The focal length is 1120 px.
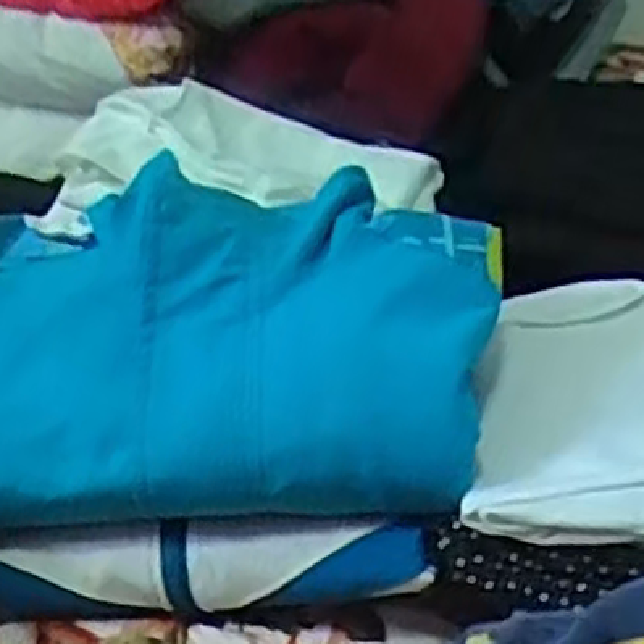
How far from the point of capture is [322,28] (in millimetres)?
947

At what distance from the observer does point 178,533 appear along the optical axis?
1.842 feet

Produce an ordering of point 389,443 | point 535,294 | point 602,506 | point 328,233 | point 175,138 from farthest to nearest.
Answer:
point 175,138
point 535,294
point 328,233
point 389,443
point 602,506

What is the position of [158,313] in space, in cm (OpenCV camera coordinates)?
(-8.5, -0.4, 58.9)

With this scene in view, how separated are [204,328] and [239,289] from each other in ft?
0.098

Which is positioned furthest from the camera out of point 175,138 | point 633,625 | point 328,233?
point 175,138

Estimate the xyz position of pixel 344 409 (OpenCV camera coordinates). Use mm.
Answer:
(11, 44, 575)

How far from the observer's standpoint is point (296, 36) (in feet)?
3.152

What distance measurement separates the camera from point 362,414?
0.575m

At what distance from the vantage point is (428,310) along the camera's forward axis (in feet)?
1.972

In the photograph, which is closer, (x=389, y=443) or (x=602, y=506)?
(x=602, y=506)

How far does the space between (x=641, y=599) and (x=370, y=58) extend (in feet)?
2.513

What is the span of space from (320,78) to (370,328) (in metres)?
0.460

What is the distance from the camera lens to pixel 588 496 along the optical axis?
0.523 m

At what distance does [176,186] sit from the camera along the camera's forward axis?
643 millimetres

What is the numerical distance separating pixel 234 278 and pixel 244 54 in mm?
435

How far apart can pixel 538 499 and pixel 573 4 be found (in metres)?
0.747

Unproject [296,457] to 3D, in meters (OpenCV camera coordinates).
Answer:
(-0.013, 0.068, 0.564)

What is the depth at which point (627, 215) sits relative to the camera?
0.834m

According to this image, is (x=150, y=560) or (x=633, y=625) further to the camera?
(x=150, y=560)

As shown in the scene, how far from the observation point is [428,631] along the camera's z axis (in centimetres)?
57.2

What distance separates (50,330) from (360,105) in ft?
1.694

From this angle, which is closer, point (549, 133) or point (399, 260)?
point (399, 260)
